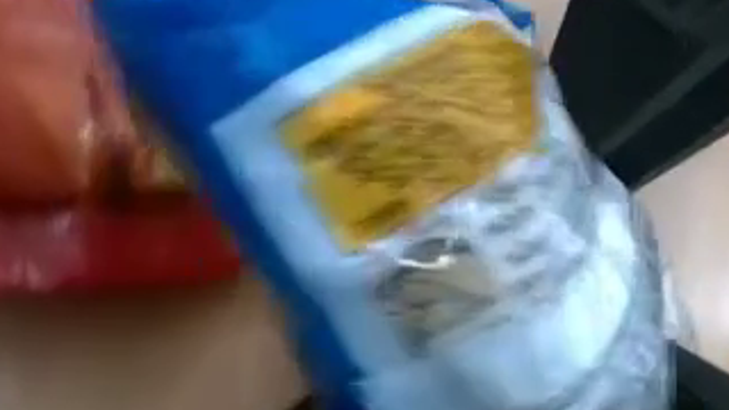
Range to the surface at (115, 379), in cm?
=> 10.3 centimeters
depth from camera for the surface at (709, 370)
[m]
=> 0.087 meters
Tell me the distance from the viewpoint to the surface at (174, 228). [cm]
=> 10.7 centimeters
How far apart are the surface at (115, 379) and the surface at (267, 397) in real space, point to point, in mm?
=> 24 millimeters
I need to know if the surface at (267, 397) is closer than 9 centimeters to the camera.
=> no
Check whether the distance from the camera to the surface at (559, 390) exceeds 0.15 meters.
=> no
